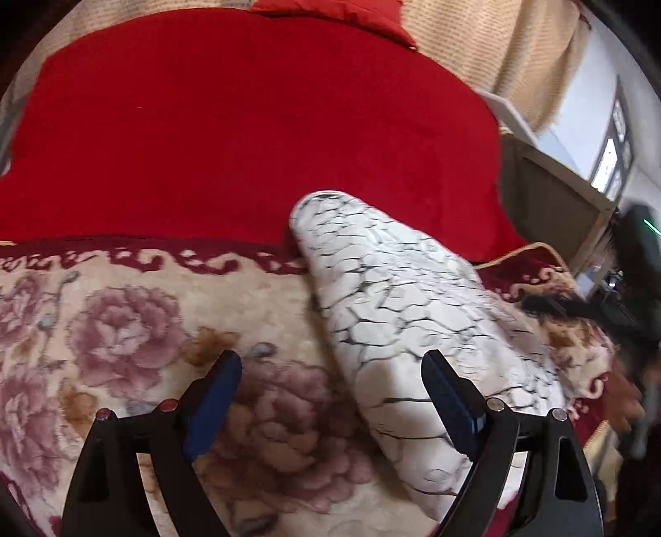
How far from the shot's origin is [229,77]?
1.053 ft

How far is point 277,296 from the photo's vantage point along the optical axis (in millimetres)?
274

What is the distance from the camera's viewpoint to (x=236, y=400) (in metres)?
0.178

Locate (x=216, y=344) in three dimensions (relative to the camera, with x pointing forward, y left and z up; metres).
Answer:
(0.214, 0.106, -0.057)

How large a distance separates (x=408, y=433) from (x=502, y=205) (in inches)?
35.67

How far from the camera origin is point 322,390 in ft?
0.660

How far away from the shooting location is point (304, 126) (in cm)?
38.5

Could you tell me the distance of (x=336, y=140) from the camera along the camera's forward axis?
40.6cm

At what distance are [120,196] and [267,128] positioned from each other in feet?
0.908

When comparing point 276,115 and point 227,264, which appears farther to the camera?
point 276,115

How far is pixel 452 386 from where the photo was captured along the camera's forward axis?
0.082 meters

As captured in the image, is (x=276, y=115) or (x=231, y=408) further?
(x=276, y=115)

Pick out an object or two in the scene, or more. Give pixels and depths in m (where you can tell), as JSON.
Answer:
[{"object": "white padded garment", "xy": [396, 297]}, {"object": "window", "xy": [611, 157]}, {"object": "floral blanket", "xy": [124, 331], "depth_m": 0.188}, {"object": "large red blanket", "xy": [247, 131], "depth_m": 0.357}]

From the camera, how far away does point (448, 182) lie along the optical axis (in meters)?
0.500

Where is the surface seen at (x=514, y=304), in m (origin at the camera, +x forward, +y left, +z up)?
(0.488, -0.437, -0.051)

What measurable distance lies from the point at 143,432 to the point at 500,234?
2.637 ft

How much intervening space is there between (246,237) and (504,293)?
575 millimetres

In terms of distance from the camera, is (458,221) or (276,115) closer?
(276,115)
